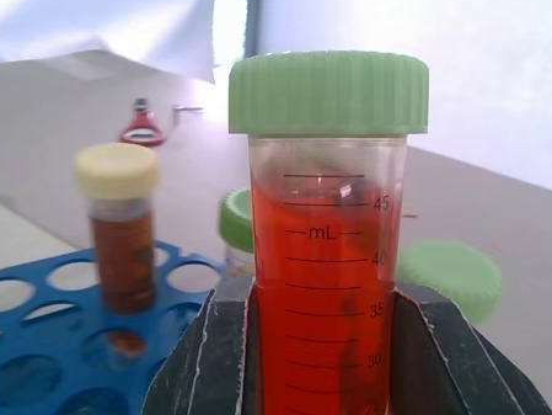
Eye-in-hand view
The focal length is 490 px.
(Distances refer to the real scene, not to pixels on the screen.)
How far do you reckon point (38, 280) is from point (274, 127)? Answer: 204mm
Is distance camera to the red tube seen at (325, 313) smaller than 200mm? Return a boolean. If it isn't there, say 'not visible'. Answer: True
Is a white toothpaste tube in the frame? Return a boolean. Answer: False
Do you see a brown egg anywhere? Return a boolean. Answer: False
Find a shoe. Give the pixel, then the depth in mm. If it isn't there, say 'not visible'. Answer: not visible
